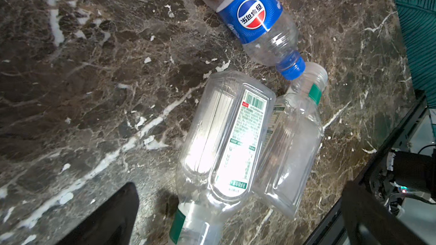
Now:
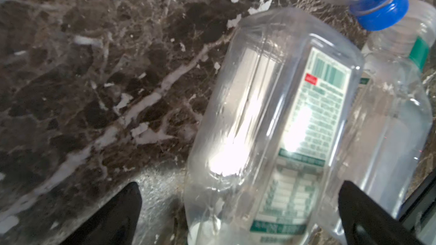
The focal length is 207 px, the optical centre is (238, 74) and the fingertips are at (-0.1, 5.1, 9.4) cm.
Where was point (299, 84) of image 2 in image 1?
[239, 107]
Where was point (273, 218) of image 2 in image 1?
[228, 176]
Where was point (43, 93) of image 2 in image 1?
[97, 116]
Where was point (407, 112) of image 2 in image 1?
[306, 126]
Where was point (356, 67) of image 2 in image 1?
[270, 99]
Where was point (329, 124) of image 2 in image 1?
[256, 127]
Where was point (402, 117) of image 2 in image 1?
[303, 129]
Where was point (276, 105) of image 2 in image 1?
[228, 117]
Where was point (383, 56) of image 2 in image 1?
[299, 95]
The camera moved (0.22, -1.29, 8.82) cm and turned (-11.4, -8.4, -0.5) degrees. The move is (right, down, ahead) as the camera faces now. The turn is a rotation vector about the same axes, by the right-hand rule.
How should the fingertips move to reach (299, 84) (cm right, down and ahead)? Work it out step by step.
Same point in image 1: (239, 107)
Lens distortion: small
With the camera's turn undone = (239, 107) rotated by (11.4, 8.4, 0.5) degrees = (269, 66)
Disparity in x = 269 - 299 = -30 px
Pixels from centre = 269 - 238 = 31 px
Depth = (focal length × move right - pixels from centre × move ahead) / disparity = (207 × 0.22 - 31 × 8.82) / (-30) = (45.54 - 273.42) / (-30) = -227.88 / (-30) = 7.6 cm
Right of the camera = (x - centre x) × depth / focal length = (299 - 238) × 7.6 / 207 = 2.2 cm
Down from the camera = (y - centre y) × depth / focal length = (84 - 74) × 7.6 / 207 = 0.4 cm
From the fingertips = (right, down, depth) - fingertips = (2.2, 0.4, 7.6) - (-0.1, 5.1, 9.4) = (2.3, -4.7, -1.8) cm
Would closing now pinch that exact spot? no
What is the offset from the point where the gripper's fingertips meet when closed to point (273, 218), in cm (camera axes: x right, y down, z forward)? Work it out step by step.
Same point in image 1: (228, 176)
Lens distortion: small
With the camera's turn undone = (228, 176) rotated by (11.4, 8.4, 0.5) degrees = (257, 129)
Disparity in y = 129 - 218 = -89 px
Pixels from centre = 129 - 74 = 55 px
Depth = (focal length × move down - pixels from centre × move ahead) / disparity = (207 × (-1.29) - 55 × 8.82) / (-89) = (-267.03 - 485.1) / (-89) = -752.13 / (-89) = 8.5 cm
Right of the camera ≈ 1.4 cm
Down from the camera ≈ 5.5 cm
From the fingertips = (right, down, depth) - fingertips = (1.4, 5.5, 8.5) - (-0.1, 5.1, 9.4) = (1.5, 0.4, -0.9) cm
Would closing now pinch that exact spot? yes
